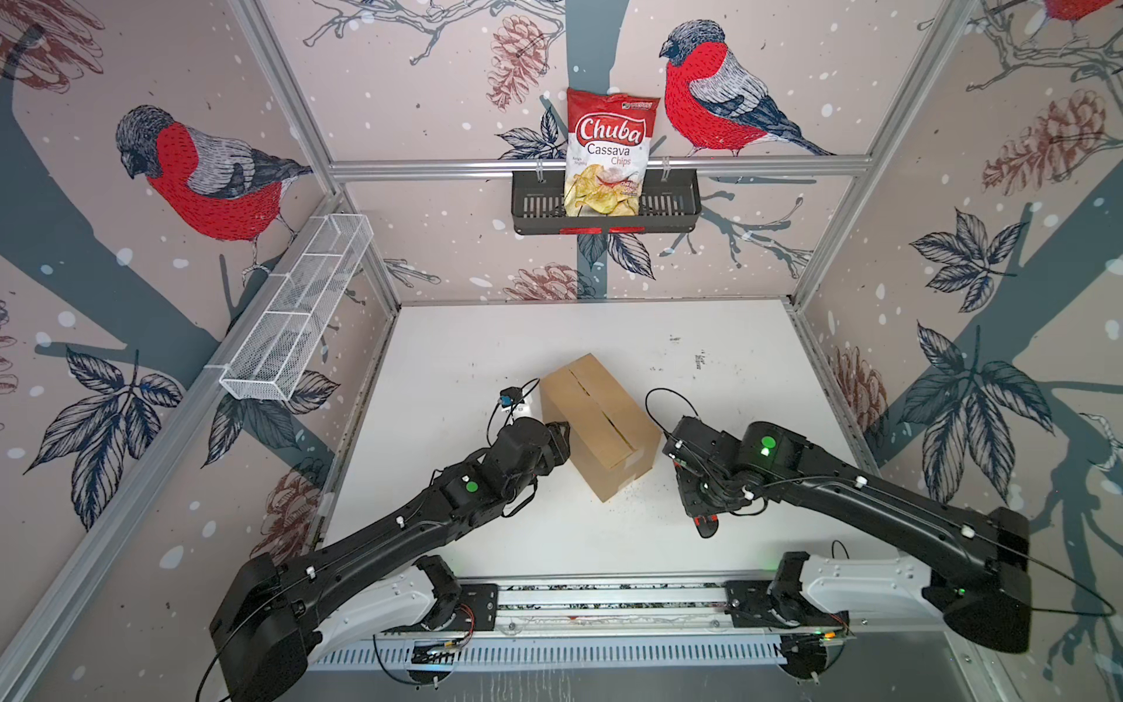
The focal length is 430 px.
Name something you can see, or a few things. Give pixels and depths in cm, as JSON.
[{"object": "aluminium base rail", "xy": [532, 624], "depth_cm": 73.2}]
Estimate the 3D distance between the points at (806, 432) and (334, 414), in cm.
110.0
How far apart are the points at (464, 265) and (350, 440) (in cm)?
53.3
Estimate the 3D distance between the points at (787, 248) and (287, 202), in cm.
118.9
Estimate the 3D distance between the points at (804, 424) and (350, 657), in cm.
100.2
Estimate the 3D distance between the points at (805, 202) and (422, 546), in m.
1.086
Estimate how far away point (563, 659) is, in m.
0.705
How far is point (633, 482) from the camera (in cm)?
89.1
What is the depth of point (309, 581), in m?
0.429
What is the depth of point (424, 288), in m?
1.237
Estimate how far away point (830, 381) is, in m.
1.117
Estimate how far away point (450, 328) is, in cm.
119.5
